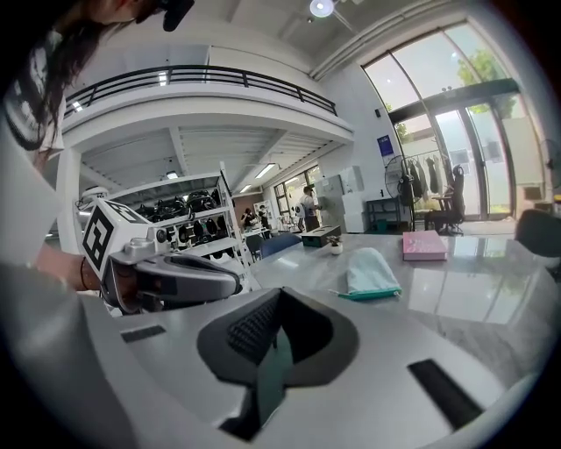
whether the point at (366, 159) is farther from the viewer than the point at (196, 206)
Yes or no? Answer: Yes.
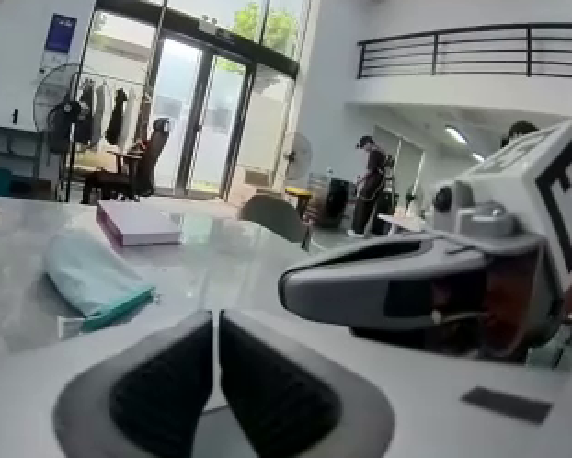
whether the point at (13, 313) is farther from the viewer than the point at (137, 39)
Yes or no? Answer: No.
